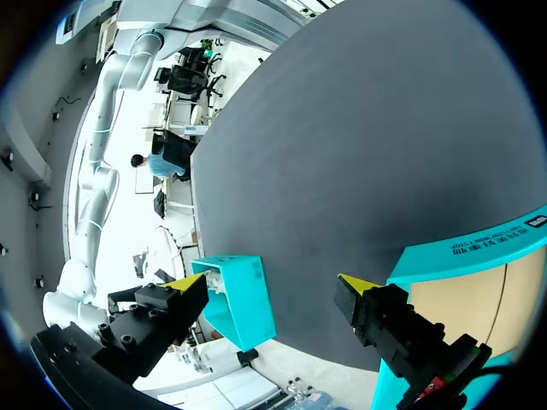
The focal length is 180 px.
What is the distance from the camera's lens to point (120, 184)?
2340 mm

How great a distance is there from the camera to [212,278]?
0.64 m

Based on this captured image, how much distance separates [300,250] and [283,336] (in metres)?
0.33

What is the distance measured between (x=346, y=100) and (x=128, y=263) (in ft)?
11.04

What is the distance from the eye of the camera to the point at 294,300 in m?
0.45

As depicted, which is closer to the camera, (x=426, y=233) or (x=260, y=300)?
(x=426, y=233)

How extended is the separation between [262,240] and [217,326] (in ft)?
1.47

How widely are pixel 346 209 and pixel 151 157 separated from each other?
8.388ft

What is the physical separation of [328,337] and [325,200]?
349 mm

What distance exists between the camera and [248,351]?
6.911 feet

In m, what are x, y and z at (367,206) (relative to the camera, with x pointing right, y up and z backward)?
(0.176, 0.006, -0.297)

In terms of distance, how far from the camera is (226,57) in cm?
239.1

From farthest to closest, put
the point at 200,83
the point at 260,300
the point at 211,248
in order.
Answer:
the point at 200,83, the point at 211,248, the point at 260,300

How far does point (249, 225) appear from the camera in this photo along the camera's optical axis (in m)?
0.59

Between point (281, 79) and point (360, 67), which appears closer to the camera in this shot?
point (360, 67)

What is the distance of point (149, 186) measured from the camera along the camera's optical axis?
104.36 inches

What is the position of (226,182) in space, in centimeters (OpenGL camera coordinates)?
(-17.8, 10.8, -69.9)

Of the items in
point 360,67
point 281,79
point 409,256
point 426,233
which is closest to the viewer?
point 409,256

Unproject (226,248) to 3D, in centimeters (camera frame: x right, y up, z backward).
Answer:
(-19.5, -16.5, -74.1)

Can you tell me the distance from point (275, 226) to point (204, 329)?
3.46 meters

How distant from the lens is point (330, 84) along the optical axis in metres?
0.32

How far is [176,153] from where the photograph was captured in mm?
2022

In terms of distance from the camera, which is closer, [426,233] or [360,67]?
[426,233]
